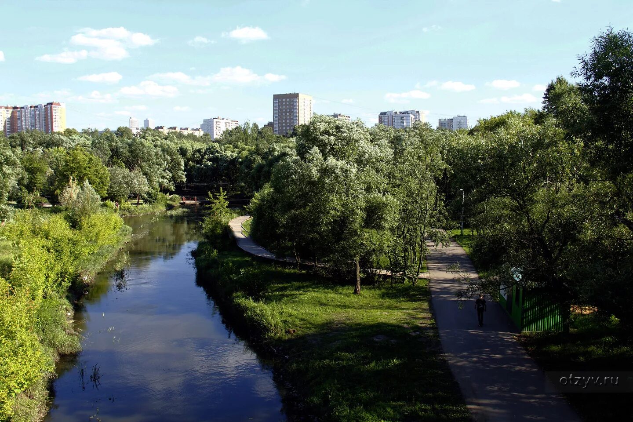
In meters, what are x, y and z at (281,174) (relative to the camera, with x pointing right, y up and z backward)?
(-2.49, 2.59, -33.19)

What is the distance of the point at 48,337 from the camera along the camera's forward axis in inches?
716

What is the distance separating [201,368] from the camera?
17.8 m

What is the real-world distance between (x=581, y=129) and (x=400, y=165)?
13354 mm

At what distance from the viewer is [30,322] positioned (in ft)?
52.5

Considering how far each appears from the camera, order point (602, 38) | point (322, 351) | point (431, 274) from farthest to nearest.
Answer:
point (431, 274)
point (322, 351)
point (602, 38)

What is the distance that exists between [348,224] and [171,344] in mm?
9341

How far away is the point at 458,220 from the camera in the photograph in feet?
121

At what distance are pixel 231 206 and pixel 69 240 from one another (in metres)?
46.7

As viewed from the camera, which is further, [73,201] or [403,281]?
[73,201]

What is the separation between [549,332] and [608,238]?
17.8ft

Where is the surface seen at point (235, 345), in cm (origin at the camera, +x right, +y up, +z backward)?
(-353, -585, -2028)

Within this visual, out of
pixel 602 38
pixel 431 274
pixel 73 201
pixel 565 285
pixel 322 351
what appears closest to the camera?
pixel 602 38

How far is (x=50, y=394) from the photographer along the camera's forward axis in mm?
16188

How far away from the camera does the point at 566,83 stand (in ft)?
133

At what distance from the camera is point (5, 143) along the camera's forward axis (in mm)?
57688

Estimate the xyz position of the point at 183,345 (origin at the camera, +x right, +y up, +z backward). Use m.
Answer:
(-5.66, -5.76, -19.89)

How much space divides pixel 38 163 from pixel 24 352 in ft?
167

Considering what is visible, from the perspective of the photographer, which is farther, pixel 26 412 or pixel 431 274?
pixel 431 274

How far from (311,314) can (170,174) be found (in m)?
60.6

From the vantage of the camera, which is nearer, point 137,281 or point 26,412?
point 26,412

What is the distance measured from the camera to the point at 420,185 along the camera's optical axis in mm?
24297

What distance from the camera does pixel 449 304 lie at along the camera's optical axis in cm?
2078
